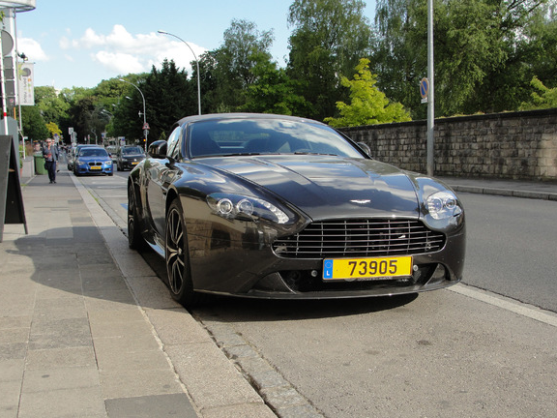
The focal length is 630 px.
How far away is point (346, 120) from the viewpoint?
39.6 metres

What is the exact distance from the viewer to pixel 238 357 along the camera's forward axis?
346 cm

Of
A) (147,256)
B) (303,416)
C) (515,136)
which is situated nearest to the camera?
(303,416)

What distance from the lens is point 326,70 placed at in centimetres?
5937

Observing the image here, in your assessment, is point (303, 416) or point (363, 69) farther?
point (363, 69)

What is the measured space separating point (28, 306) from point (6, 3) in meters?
20.7

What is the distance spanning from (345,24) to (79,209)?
4654 centimetres

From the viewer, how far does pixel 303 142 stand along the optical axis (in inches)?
222

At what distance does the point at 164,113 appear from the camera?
261 feet

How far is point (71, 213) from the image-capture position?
11.6m

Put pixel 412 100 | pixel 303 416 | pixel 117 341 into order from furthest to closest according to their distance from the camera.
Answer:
pixel 412 100 → pixel 117 341 → pixel 303 416

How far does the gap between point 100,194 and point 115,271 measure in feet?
42.8

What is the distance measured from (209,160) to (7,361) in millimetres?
2344

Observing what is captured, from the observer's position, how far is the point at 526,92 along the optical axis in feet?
146

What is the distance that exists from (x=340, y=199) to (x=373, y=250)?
1.25 ft

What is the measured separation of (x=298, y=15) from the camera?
5690 cm

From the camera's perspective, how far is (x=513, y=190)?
1584 centimetres

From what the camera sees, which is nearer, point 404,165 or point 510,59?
point 404,165

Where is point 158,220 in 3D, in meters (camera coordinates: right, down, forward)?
(-1.06, 0.10, 5.57)

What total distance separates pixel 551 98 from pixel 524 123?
9.02 m

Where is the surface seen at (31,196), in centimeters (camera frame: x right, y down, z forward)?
(-658, -32, 1676)

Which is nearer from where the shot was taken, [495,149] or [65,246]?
[65,246]

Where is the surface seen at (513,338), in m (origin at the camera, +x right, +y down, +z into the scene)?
(1.41, 0.77, 3.77)
